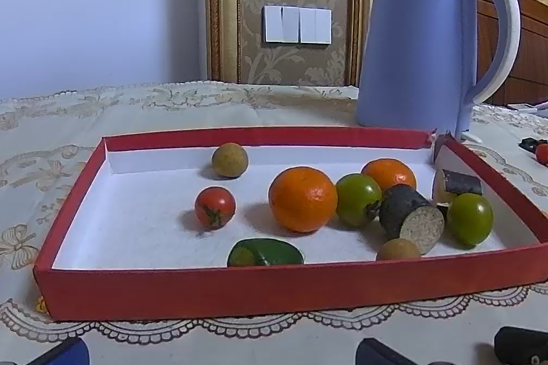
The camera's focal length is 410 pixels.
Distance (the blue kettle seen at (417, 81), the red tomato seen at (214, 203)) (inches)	12
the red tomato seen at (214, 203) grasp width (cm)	3
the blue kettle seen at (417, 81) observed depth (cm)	39
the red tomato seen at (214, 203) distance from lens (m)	0.25
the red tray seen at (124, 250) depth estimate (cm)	25
